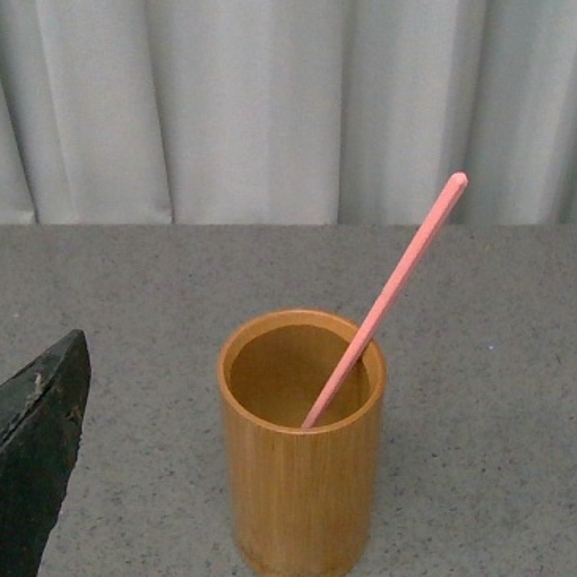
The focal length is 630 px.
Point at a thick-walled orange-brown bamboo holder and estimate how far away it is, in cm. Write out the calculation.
Pixel: (301, 491)
Endpoints: (226, 442), (377, 442)
Size in the image = 377 − 226 = 151 px
Actual size ≈ 7.1 cm
Depth = focal length × actual size ÷ size in the image = 630 × 7.1 ÷ 151 = 29.6 cm
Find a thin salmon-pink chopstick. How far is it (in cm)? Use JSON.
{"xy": [398, 281], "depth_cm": 30.0}
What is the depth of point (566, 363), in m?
0.473
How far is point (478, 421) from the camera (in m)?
0.426
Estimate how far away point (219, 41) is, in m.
0.552
